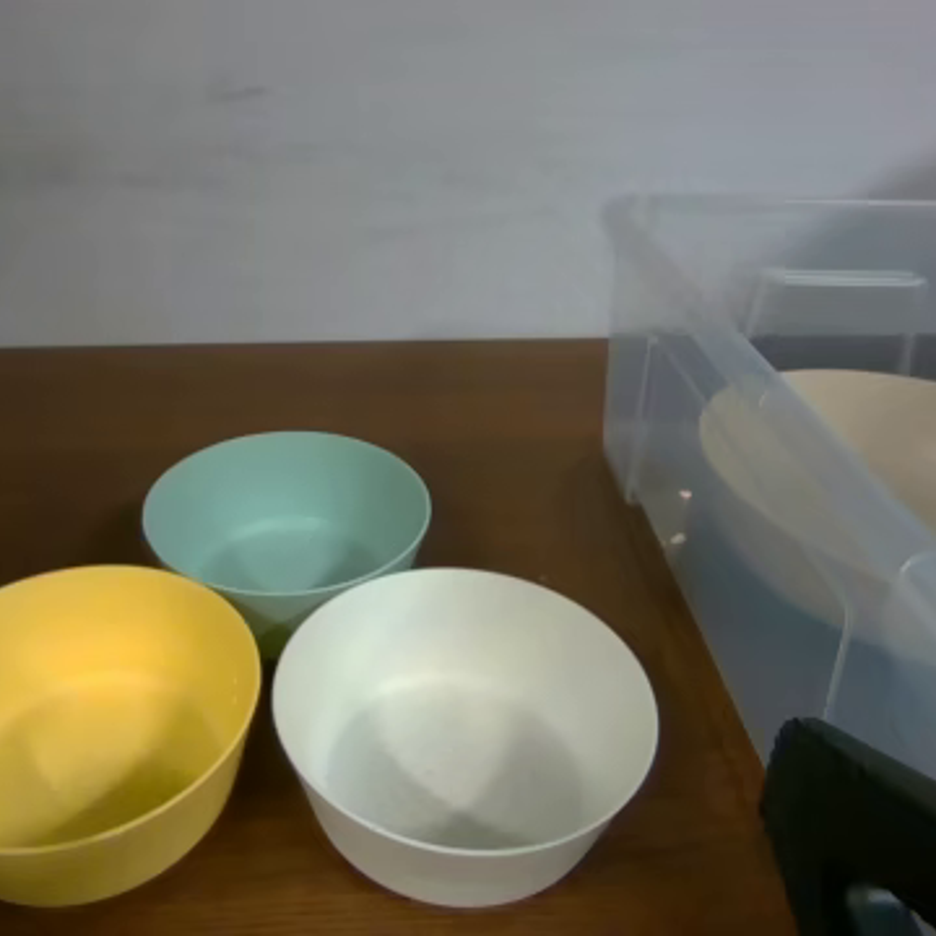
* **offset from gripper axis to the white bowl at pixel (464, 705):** right by 35 mm, down by 147 mm
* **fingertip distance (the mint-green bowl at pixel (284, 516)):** 323 mm
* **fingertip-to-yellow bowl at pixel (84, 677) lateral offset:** left by 109 mm
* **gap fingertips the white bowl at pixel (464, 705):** 231 mm
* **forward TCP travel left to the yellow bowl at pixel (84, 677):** 183 mm
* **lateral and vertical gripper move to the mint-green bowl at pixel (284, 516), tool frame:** left by 42 mm, down by 131 mm
